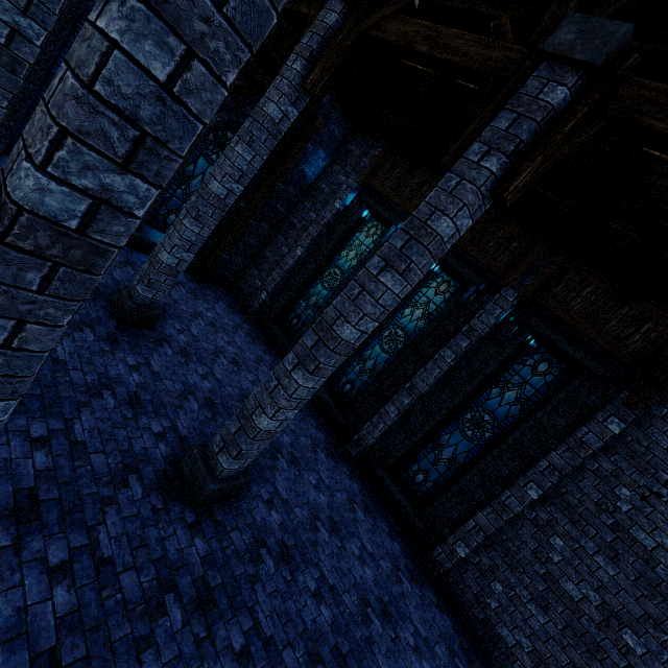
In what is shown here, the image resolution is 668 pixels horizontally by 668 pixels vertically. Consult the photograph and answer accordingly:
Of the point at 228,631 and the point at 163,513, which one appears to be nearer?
the point at 228,631

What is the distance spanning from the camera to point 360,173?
10.5 m

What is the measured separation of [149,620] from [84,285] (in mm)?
3498

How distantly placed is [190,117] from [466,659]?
29.0 feet

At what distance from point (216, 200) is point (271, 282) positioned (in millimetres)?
5329

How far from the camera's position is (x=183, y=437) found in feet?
18.0

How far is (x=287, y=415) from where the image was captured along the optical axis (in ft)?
14.9

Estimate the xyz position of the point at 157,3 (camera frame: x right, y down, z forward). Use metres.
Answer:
(-0.71, -1.32, 1.33)

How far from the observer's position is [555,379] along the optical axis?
23.8ft

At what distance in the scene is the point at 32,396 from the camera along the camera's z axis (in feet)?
14.0

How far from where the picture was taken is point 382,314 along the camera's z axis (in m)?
4.20

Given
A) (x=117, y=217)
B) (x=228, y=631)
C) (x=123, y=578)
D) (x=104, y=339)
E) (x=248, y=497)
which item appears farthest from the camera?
(x=104, y=339)

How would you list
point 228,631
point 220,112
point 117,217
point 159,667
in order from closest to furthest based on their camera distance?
point 117,217 < point 159,667 < point 228,631 < point 220,112

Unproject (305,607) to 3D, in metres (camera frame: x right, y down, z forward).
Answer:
(-0.40, 3.81, 4.64)

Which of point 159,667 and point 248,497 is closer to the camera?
point 159,667

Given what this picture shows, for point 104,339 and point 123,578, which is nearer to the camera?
point 123,578

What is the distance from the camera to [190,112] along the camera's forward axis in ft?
5.33

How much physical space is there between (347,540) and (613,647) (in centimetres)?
476

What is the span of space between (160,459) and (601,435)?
25.2ft

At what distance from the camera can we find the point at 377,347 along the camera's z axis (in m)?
9.52

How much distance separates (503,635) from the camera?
6.43 meters

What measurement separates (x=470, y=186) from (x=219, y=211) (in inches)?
180

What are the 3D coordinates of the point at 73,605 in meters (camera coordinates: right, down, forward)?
(-2.38, 2.48, 3.05)
